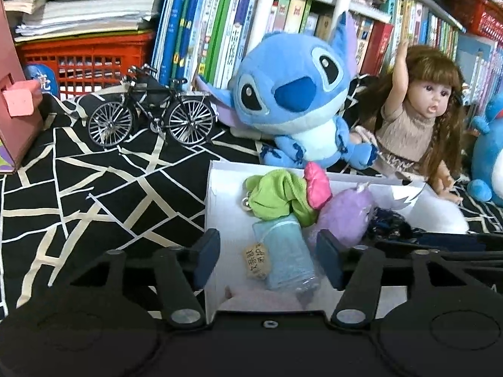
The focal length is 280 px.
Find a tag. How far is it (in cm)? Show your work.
Position in the image: (256, 261)
Endpoints: (246, 263), (269, 259)
Size in the image = √((269 - 246)² + (263 - 259)²) = 23 px
Actual size ≈ 1.9 cm
Distance = focal length · actual size / size in the image = 280 · 1.9 / 23 = 23.1 cm
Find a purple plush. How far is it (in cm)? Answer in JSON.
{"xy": [343, 215], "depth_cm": 21.1}
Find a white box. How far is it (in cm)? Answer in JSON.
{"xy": [230, 177], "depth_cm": 29.9}
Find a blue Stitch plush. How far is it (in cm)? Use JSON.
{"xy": [298, 95], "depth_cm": 30.0}
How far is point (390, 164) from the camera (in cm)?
40.3
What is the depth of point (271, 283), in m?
0.196
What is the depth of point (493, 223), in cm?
37.0
